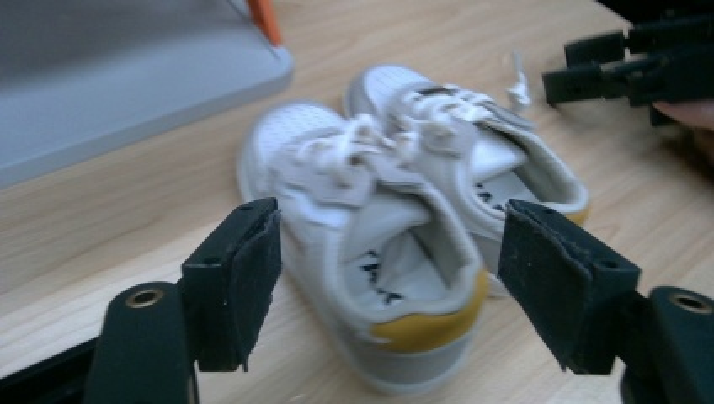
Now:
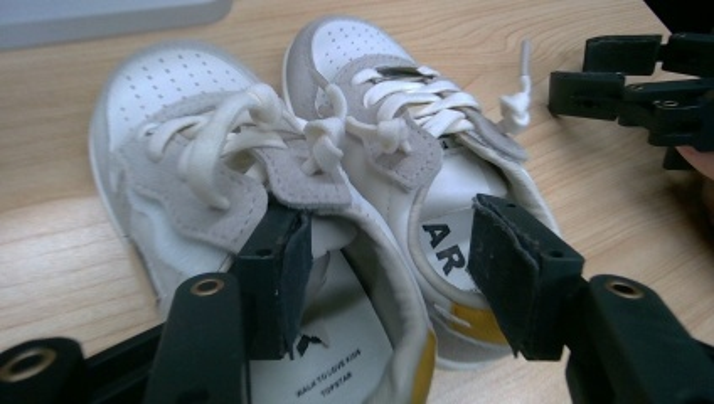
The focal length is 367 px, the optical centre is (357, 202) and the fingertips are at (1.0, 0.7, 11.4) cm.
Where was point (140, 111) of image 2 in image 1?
[277, 142]
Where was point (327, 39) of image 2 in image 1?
[374, 80]
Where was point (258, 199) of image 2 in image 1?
[370, 180]
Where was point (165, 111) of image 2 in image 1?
[294, 139]
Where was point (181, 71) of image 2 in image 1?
[297, 116]
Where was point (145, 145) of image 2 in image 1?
[290, 156]
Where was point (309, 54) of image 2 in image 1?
[364, 93]
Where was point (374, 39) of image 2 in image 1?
[405, 74]
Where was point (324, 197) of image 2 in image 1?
[406, 179]
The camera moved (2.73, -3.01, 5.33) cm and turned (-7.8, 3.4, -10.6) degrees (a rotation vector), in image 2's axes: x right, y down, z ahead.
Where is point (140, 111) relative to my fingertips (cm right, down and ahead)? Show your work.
In image 1: (277, 142)
Lens distortion: small
Corrected for the turn = (277, 142) rotated by (7.8, -3.4, 10.6) degrees = (269, 72)
Parallax in x = 269 − 140 = 129 px
Pixels from centre = 269 − 357 = -88 px
Depth = (focal length × move right − pixels from centre × move ahead) / parallax = (367 × 2.73 − (-88) × 5.33) / 129 = (1001.91 − (-469.04)) / 129 = 1470.95 / 129 = 11.4 cm
Right of the camera = (x − centre x) × depth / focal length = (140 − 357) × 11.4 / 367 = -6.7 cm
Down from the camera = (y − centre y) × depth / focal length = (111 − 202) × 11.4 / 367 = -2.8 cm
Offset = (right, down, depth) − fingertips = (-6.7, -2.8, 11.4) − (1.0, 0.7, 11.4) = (-7.7, -3.5, 0.0) cm
If I closed now, would that point be between the fingertips? no
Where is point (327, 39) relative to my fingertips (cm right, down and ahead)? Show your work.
In image 1: (374, 80)
Lens distortion: small
Corrected for the turn = (374, 80) rotated by (7.8, -3.4, 10.6) degrees = (381, 26)
Parallax in x = 381 − 327 = 54 px
Pixels from centre = 381 − 357 = 24 px
Depth = (focal length × move right − pixels from centre × move ahead) / parallax = (367 × 2.73 − 24 × 5.33) / 54 = (1001.91 − 127.92) / 54 = 873.99 / 54 = 16.2 cm
Right of the camera = (x − centre x) × depth / focal length = (327 − 357) × 16.2 / 367 = -1.3 cm
Down from the camera = (y − centre y) × depth / focal length = (39 − 202) × 16.2 / 367 = -7.2 cm
Offset = (right, down, depth) − fingertips = (-1.3, -7.2, 16.2) − (1.0, 0.7, 11.4) = (-2.3, -7.9, 4.8) cm
If I closed now, would that point be between the fingertips? no
